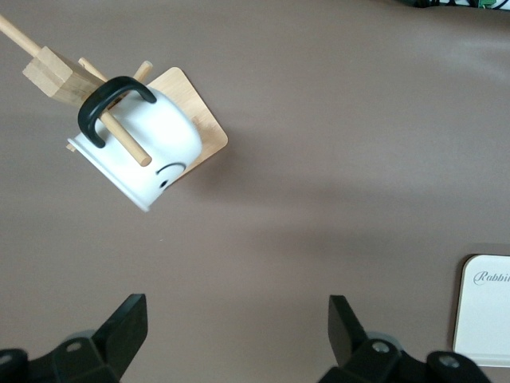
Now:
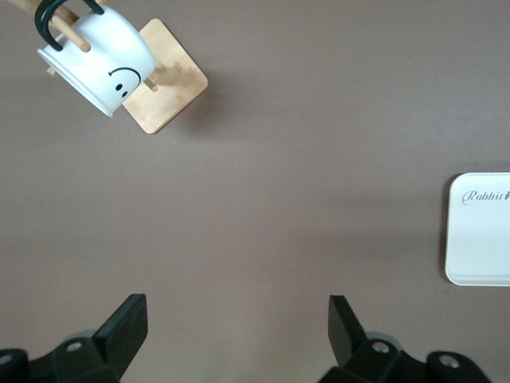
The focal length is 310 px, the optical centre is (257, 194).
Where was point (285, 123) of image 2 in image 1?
[306, 190]
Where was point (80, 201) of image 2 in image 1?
[67, 258]
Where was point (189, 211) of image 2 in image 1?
[194, 275]
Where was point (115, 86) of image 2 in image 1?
[160, 184]
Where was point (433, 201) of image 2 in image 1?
[446, 279]
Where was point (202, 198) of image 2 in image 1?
[211, 263]
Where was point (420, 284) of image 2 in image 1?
hidden
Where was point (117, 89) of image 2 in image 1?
[161, 186]
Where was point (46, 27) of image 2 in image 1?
[93, 125]
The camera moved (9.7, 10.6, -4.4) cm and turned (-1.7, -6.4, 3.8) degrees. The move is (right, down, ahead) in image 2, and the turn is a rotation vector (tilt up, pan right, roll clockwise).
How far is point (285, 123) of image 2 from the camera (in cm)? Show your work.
Match in image 1: (306, 190)
Lens distortion: small
With the camera's turn undone = (306, 190) rotated by (1.7, 6.4, -3.8) degrees = (342, 176)
Shift in x = 342 - 285 = 57 px
Pixels from centre = 342 - 257 = 85 px
Depth = (focal length * move right - pixels from centre * move ahead) / shift = (310 * 9.7 - 85 * (-4.4)) / 57 = (3007 - (-374)) / 57 = 3381 / 57 = 59.3 cm
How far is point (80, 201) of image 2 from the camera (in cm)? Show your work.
Match in image 1: (67, 258)
Lens distortion: small
With the camera's turn undone = (67, 258) rotated by (1.7, 6.4, -3.8) degrees = (117, 256)
Shift in y = 256 - 201 = 55 px
Pixels from centre = 256 - 194 = 62 px
Depth = (focal length * move down - pixels from centre * move ahead) / shift = (310 * 10.6 - 62 * (-4.4)) / 55 = (3286 - (-272.8)) / 55 = 3558.8 / 55 = 64.7 cm
